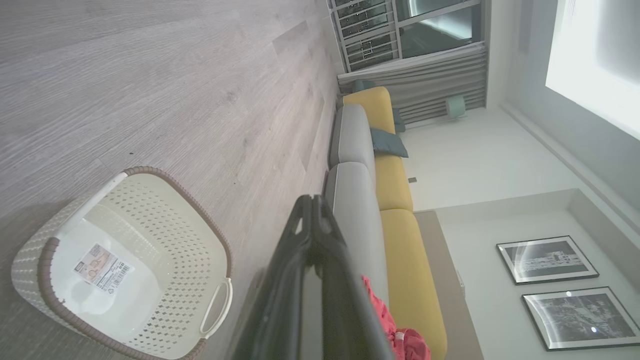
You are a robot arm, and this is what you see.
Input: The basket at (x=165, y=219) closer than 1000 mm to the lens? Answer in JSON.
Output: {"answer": true}
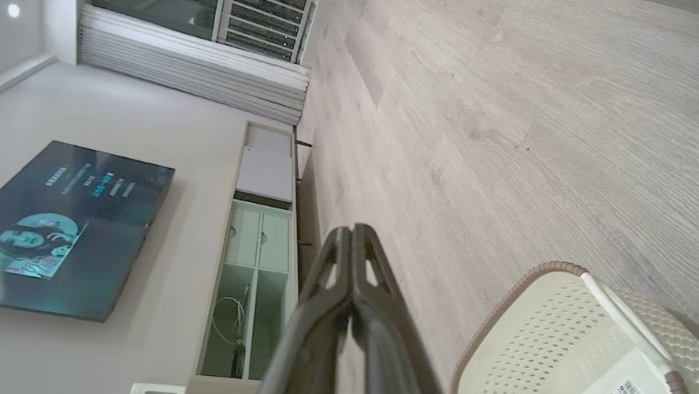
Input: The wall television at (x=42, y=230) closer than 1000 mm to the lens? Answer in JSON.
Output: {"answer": false}
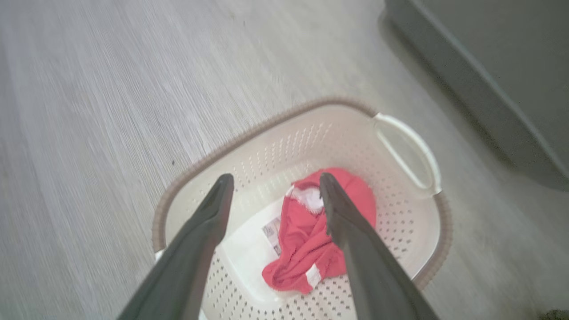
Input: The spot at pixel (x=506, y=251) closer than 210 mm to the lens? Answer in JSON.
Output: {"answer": false}
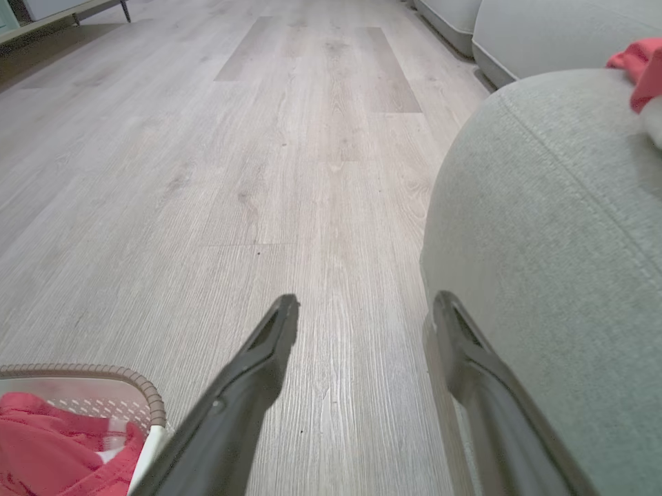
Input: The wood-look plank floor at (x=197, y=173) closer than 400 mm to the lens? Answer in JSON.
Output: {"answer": false}
